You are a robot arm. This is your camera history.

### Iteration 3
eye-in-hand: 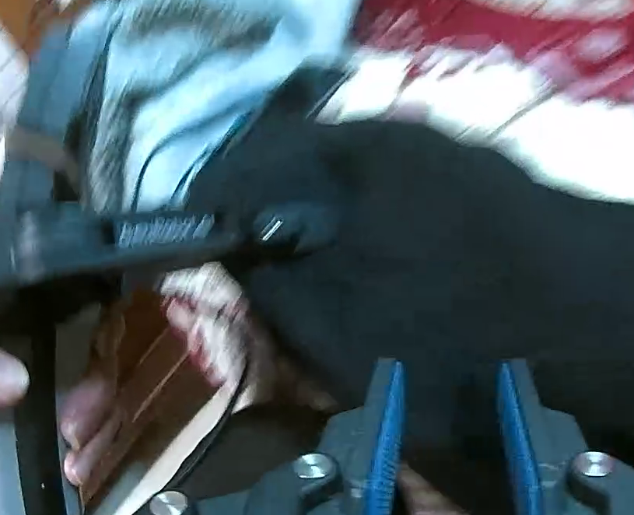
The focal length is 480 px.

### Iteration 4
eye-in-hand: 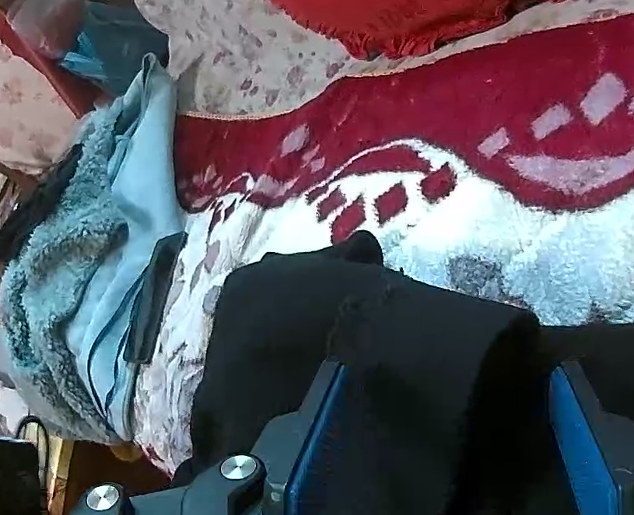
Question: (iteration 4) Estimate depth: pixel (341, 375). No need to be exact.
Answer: ~0.12 metres.


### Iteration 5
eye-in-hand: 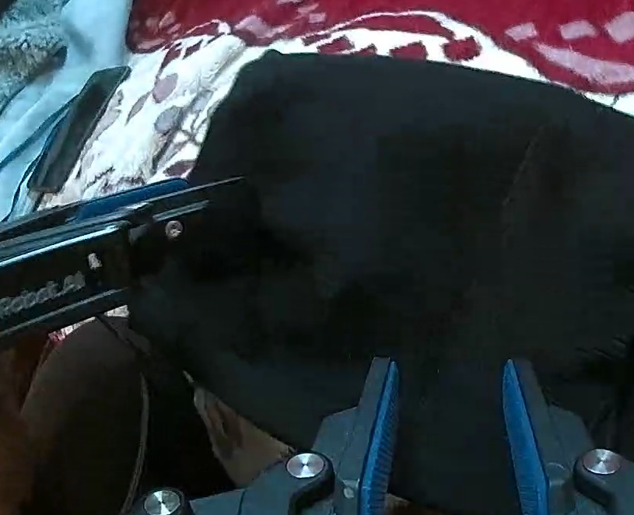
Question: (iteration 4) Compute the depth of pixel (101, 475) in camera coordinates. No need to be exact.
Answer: ~0.77 metres.

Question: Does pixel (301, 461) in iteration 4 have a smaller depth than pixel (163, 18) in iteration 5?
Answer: Yep.

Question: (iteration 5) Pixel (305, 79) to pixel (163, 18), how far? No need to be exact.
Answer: ~0.47 metres.

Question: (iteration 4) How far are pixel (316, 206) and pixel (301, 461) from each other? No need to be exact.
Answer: ~0.25 metres.

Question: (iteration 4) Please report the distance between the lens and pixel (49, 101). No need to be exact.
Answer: ~1.36 metres.

